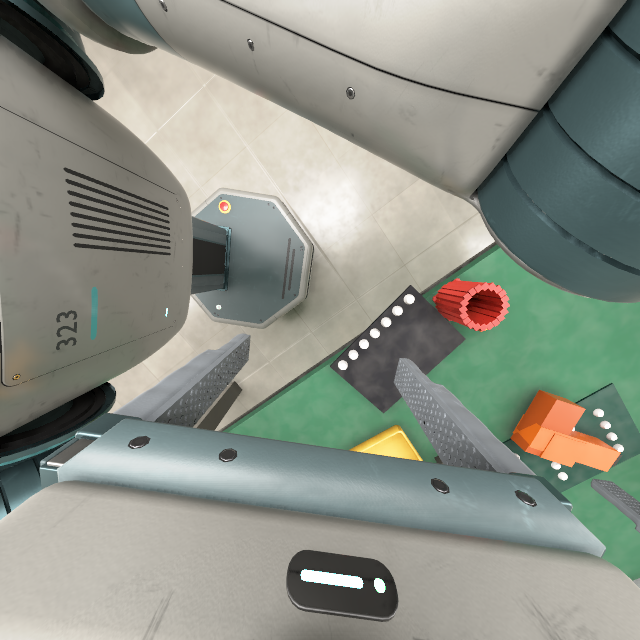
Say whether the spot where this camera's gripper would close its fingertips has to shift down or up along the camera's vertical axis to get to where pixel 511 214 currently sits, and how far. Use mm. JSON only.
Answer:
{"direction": "up", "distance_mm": 81}

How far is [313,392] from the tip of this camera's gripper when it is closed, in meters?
0.403

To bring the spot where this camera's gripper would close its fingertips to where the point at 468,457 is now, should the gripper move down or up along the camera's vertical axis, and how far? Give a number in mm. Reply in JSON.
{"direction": "down", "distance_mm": 26}

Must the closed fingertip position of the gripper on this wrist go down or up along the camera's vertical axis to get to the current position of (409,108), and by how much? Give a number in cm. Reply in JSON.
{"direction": "up", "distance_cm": 11.9}

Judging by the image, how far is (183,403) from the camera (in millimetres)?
105

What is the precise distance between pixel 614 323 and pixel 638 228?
2.352 ft

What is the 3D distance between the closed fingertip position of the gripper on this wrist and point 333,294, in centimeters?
105.8

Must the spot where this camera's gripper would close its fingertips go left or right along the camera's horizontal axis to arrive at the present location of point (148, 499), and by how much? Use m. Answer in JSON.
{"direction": "left", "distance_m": 0.039}

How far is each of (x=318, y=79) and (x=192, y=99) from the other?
4.755 ft

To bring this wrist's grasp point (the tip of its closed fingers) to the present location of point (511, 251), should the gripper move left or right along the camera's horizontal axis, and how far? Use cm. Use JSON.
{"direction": "right", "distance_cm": 8.6}

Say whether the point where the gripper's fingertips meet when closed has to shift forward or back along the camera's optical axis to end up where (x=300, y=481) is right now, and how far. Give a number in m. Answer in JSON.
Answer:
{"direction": "back", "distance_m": 0.146}

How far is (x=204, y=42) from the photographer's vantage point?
0.118m

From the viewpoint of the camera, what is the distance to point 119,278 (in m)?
0.242

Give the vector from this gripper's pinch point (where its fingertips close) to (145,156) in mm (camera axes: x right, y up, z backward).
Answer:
(-202, 221, -64)

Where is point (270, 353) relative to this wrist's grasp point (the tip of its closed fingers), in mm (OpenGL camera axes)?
(-281, -154, -1120)

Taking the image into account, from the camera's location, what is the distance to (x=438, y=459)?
60.1 cm

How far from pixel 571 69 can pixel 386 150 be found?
0.208 ft

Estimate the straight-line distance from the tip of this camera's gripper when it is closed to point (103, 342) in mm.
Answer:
227

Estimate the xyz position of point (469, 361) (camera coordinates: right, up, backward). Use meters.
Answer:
(0.352, -0.098, -0.555)

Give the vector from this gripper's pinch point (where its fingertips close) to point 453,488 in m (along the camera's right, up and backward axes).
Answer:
(0.034, -0.012, 0.141)
